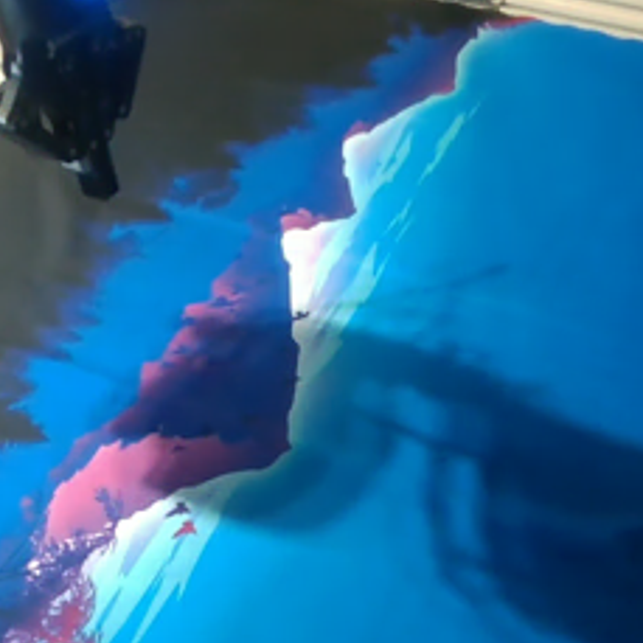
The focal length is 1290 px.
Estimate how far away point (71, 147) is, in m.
0.79
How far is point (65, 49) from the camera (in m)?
0.76
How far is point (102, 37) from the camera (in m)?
0.77
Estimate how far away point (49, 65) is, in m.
0.75
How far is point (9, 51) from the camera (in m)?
0.74
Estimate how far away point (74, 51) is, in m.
0.77
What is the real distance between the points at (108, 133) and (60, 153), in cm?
4.3
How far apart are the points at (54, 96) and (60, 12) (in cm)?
5.9
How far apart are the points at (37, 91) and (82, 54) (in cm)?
3.9
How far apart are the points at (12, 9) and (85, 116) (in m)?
0.09
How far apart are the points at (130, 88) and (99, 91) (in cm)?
3.3
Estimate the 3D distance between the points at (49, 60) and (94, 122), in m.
0.07
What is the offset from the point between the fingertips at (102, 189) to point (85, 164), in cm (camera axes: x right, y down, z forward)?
-0.7, -1.0, -3.1
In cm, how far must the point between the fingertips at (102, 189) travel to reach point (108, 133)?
4.4
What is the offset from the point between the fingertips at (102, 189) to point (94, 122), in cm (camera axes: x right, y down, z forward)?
-0.1, -3.6, -3.1
